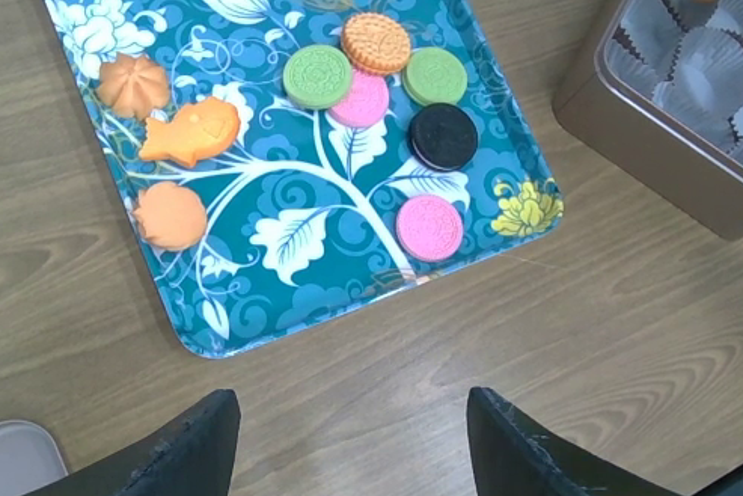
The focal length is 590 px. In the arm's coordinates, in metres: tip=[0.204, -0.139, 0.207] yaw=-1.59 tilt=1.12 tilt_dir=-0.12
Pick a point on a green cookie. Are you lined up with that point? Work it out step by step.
Green cookie: pixel (317, 76)
Going straight down, the gripper lands at: (284, 440)
Error right in the image ≈ 0.013 m
Error up in the image ≈ 0.226 m
Image right, in the arm's axes = (cos(yaw), sin(yaw)) = (cos(-1.59), sin(-1.59)) = (-0.019, -1.000)
Image up, in the arm's axes = (-sin(yaw), cos(yaw)) = (1.000, -0.019)
Move = error right * image right + error up * image up = 0.013 * (-0.019, -1.000) + 0.226 * (1.000, -0.019) = (0.226, -0.017) m
New position = tip + move = (0.204, -0.139) + (0.226, -0.017) = (0.430, -0.156) m
Distance to move = sqrt(0.226^2 + (-0.017)^2) = 0.227 m
Lined up (within 0.02 m)? 0.227 >= 0.02, so no
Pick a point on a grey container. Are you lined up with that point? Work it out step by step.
Grey container: pixel (599, 109)
Going straight down, the gripper lands at: (284, 440)
Error right in the image ≈ 0.205 m
Error up in the image ≈ 0.222 m
Image right, in the arm's axes = (cos(yaw), sin(yaw)) = (cos(-1.59), sin(-1.59)) = (-0.019, -1.000)
Image up, in the arm's axes = (-sin(yaw), cos(yaw)) = (1.000, -0.019)
Move = error right * image right + error up * image up = 0.205 * (-0.019, -1.000) + 0.222 * (1.000, -0.019) = (0.218, -0.209) m
New position = tip + move = (0.204, -0.139) + (0.218, -0.209) = (0.422, -0.348) m
Distance to move = sqrt(0.218^2 + (-0.209)^2) = 0.302 m
Lined up (within 0.02 m)? 0.302 >= 0.02, so no
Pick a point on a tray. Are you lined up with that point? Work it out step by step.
Tray: pixel (300, 249)
Going straight down, the gripper lands at: (284, 440)
Error right in the image ≈ 0.007 m
Error up in the image ≈ 0.114 m
Image right, in the arm's axes = (cos(yaw), sin(yaw)) = (cos(-1.59), sin(-1.59)) = (-0.019, -1.000)
Image up, in the arm's axes = (-sin(yaw), cos(yaw)) = (1.000, -0.019)
Move = error right * image right + error up * image up = 0.007 * (-0.019, -1.000) + 0.114 * (1.000, -0.019) = (0.114, -0.009) m
New position = tip + move = (0.204, -0.139) + (0.114, -0.009) = (0.318, -0.148) m
Distance to move = sqrt(0.114^2 + (-0.009)^2) = 0.114 m
Lined up (within 0.02 m)? 0.114 >= 0.02, so no
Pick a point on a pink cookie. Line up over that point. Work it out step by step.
Pink cookie: pixel (428, 222)
Going straight down, the gripper lands at: (284, 440)
Error right in the image ≈ 0.087 m
Error up in the image ≈ 0.138 m
Image right, in the arm's axes = (cos(yaw), sin(yaw)) = (cos(-1.59), sin(-1.59)) = (-0.019, -1.000)
Image up, in the arm's axes = (-sin(yaw), cos(yaw)) = (1.000, -0.019)
Move = error right * image right + error up * image up = 0.087 * (-0.019, -1.000) + 0.138 * (1.000, -0.019) = (0.136, -0.090) m
New position = tip + move = (0.204, -0.139) + (0.136, -0.090) = (0.340, -0.229) m
Distance to move = sqrt(0.136^2 + (-0.090)^2) = 0.163 m
Lined up to begin with (within 0.02 m)? 0.163 >= 0.02, so no
